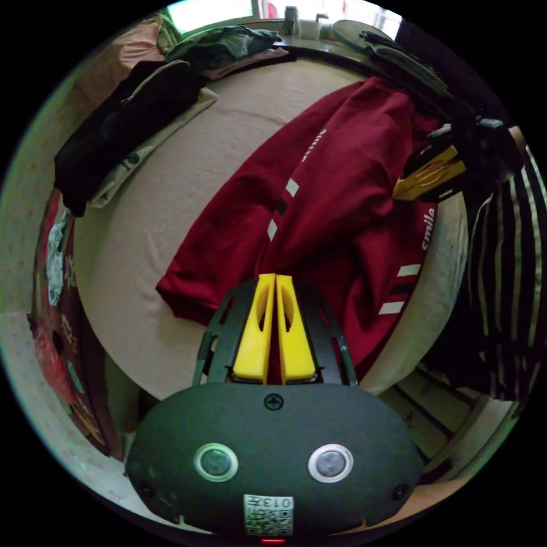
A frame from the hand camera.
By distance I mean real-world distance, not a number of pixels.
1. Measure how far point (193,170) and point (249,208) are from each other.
It's about 5.6 inches.
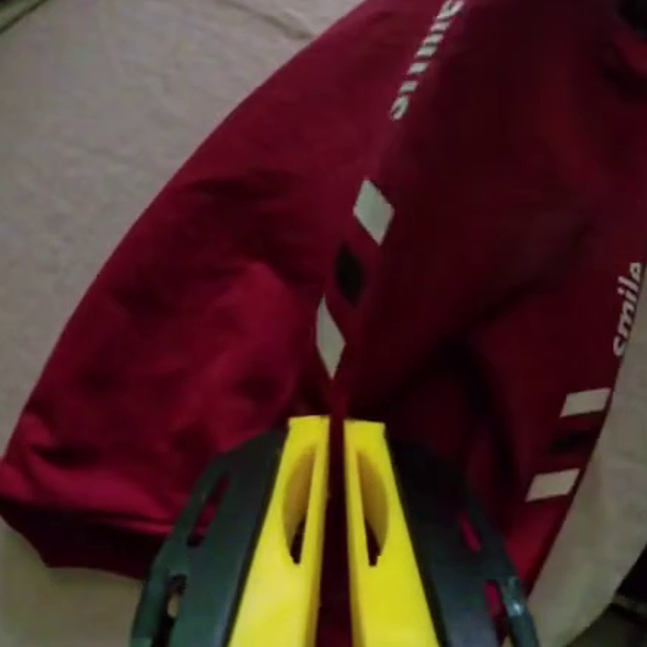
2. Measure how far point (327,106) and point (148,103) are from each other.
It's about 4.6 inches.
